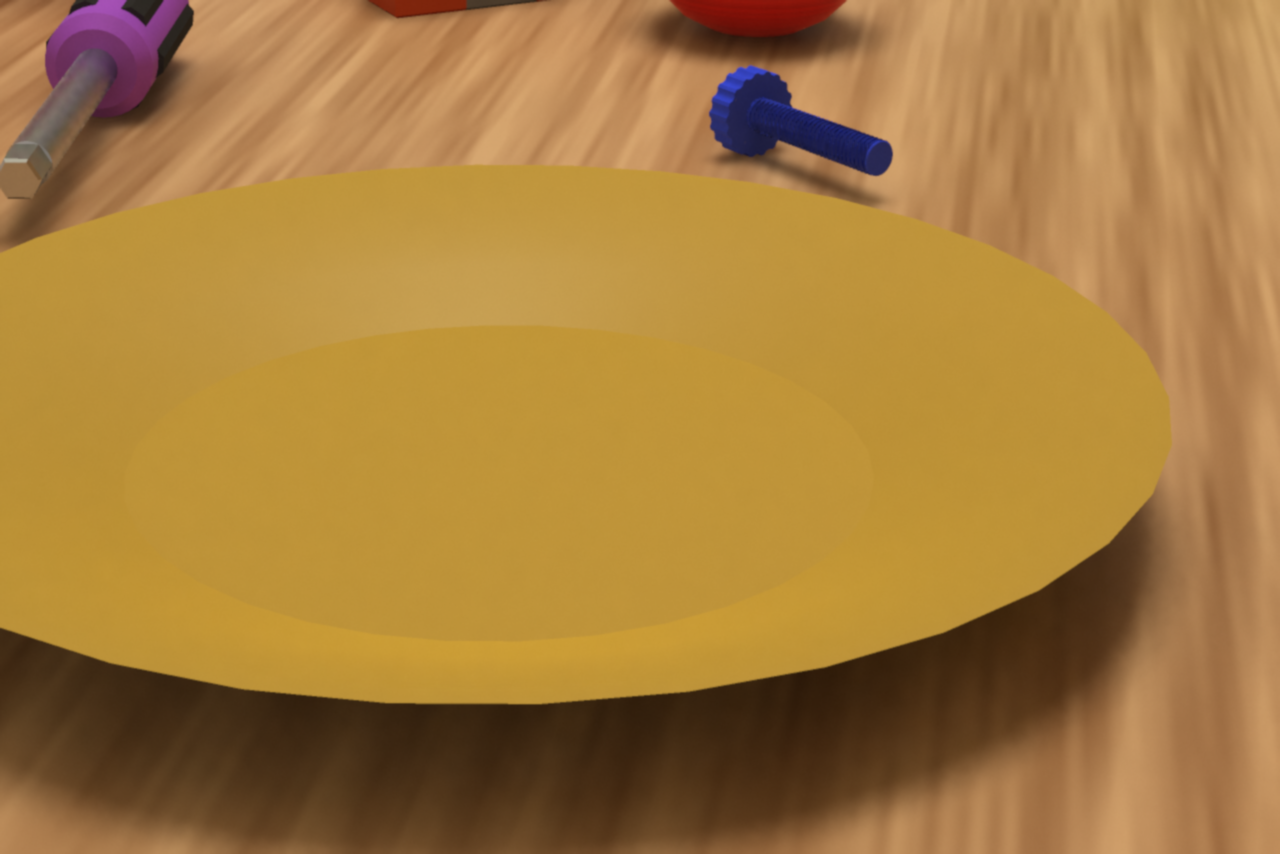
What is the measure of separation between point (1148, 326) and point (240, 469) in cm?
17.4

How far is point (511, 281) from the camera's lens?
1.513 ft

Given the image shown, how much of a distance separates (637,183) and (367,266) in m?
0.056

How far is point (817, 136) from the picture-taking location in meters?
0.536

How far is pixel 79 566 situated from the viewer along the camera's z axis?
1.151ft

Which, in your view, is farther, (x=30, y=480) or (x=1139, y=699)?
(x=30, y=480)

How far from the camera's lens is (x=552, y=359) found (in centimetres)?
43.9

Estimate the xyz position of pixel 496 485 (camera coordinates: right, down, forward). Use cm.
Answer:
(-2.2, 0.9, 39.1)

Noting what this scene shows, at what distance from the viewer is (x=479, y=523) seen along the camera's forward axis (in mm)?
379

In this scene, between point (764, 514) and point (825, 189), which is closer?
point (764, 514)

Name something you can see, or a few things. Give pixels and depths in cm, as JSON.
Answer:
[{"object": "bolt", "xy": [771, 119], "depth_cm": 54.6}]

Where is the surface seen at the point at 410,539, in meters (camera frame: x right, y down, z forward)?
(-0.034, 0.017, 0.374)

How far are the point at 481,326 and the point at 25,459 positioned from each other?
9.7 centimetres

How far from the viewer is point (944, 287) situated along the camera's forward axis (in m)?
0.440

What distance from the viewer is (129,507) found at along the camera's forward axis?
1.256 feet

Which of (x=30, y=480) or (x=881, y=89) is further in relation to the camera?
(x=881, y=89)

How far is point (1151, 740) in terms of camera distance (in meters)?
0.332

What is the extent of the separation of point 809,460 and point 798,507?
0.017m
